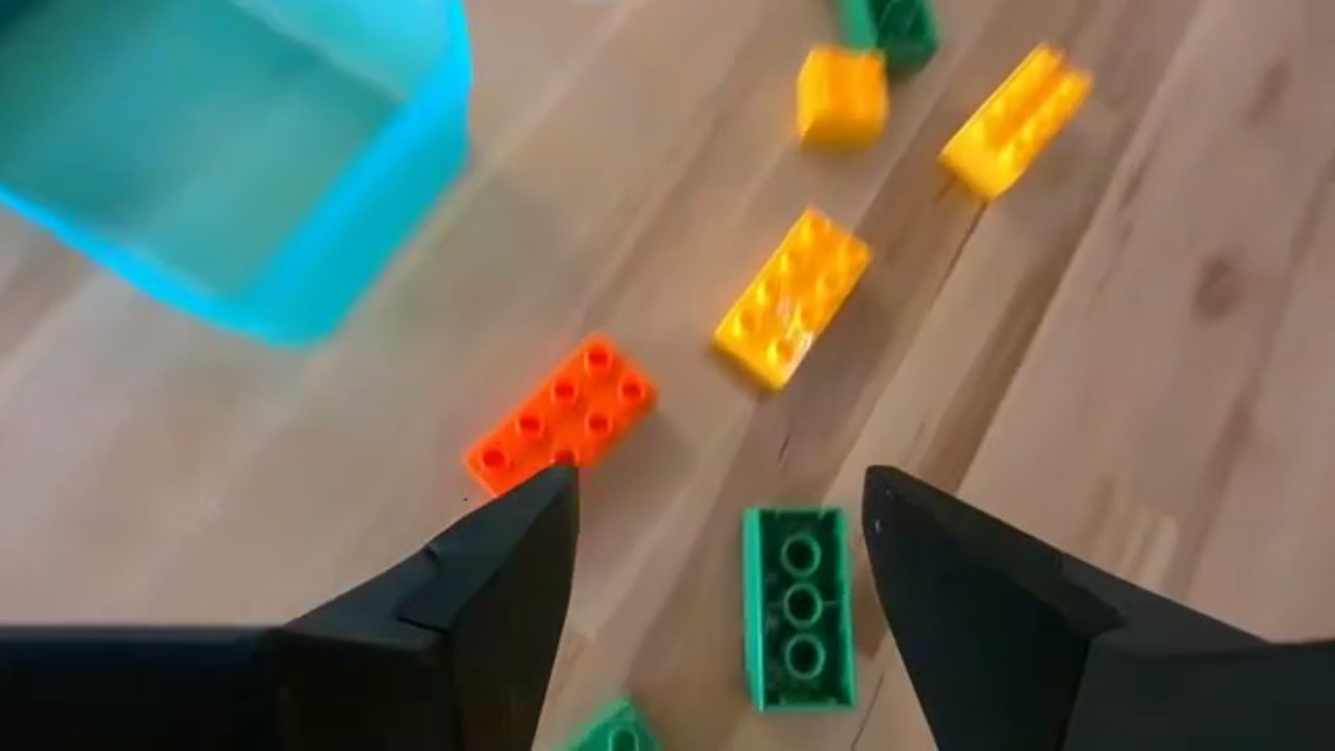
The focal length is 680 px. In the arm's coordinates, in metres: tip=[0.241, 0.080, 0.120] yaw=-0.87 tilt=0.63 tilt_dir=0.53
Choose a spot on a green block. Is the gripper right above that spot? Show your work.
Green block: at (795, 539)
Where the gripper would land: (654, 537)
Offset right in the picture ~ 0.046 m
Offset up in the picture ~ -0.002 m
Picture right, in the arm's axes = (cos(yaw), sin(yaw)) = (cos(-0.87), sin(-0.87)) = (0.645, -0.764)
Picture up, in the arm's axes = (-sin(yaw), cos(yaw)) = (0.764, 0.645)
Move = offset right * picture right + offset up * picture up = 0.046 * (0.645, -0.764) + (-0.002) * (0.764, 0.645) = (0.028, -0.036) m
Goal = tip + move = (0.241, 0.080) + (0.028, -0.036) = (0.269, 0.044) m
Length of the move = sqrt(0.028**2 + (-0.036)**2) = 0.046 m
Lined up (within 0.02 m)? 0.046 >= 0.02, so no
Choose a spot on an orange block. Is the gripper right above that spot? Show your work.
Orange block: at (591, 403)
Where the gripper would land: (654, 537)
Offset right in the picture ~ -0.024 m
Offset up in the picture ~ 0.044 m
Picture right, in the arm's axes = (cos(yaw), sin(yaw)) = (cos(-0.87), sin(-0.87)) = (0.645, -0.764)
Picture up, in the arm's axes = (-sin(yaw), cos(yaw)) = (0.764, 0.645)
Move = offset right * picture right + offset up * picture up = -0.024 * (0.645, -0.764) + 0.044 * (0.764, 0.645) = (0.018, 0.047) m
Goal = tip + move = (0.241, 0.080) + (0.018, 0.047) = (0.259, 0.127) m
Length of the move = sqrt(0.018**2 + 0.047**2) = 0.050 m
Lined up (within 0.02 m)? 0.050 >= 0.02, so no
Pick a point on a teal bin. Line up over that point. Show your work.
Teal bin: at (234, 132)
Where the gripper would land: (654, 537)
Offset right in the picture ~ -0.165 m
Offset up in the picture ~ 0.152 m
Picture right, in the arm's axes = (cos(yaw), sin(yaw)) = (cos(-0.87), sin(-0.87)) = (0.645, -0.764)
Picture up, in the arm's axes = (-sin(yaw), cos(yaw)) = (0.764, 0.645)
Move = offset right * picture right + offset up * picture up = -0.165 * (0.645, -0.764) + 0.152 * (0.764, 0.645) = (0.010, 0.224) m
Goal = tip + move = (0.241, 0.080) + (0.010, 0.224) = (0.251, 0.304) m
Length of the move = sqrt(0.010**2 + 0.224**2) = 0.224 m
Lined up to begin with (within 0.02 m)? 0.224 >= 0.02, so no
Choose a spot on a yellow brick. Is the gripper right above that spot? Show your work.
Yellow brick: at (781, 313)
Where the gripper would land: (654, 537)
Offset right in the picture ~ 0.044 m
Offset up in the picture ~ 0.079 m
Picture right, in the arm's axes = (cos(yaw), sin(yaw)) = (cos(-0.87), sin(-0.87)) = (0.645, -0.764)
Picture up, in the arm's axes = (-sin(yaw), cos(yaw)) = (0.764, 0.645)
Move = offset right * picture right + offset up * picture up = 0.044 * (0.645, -0.764) + 0.079 * (0.764, 0.645) = (0.089, 0.017) m
Goal = tip + move = (0.241, 0.080) + (0.089, 0.017) = (0.330, 0.097) m
Length of the move = sqrt(0.089**2 + 0.017**2) = 0.091 m
Lined up (within 0.02 m)? 0.091 >= 0.02, so no
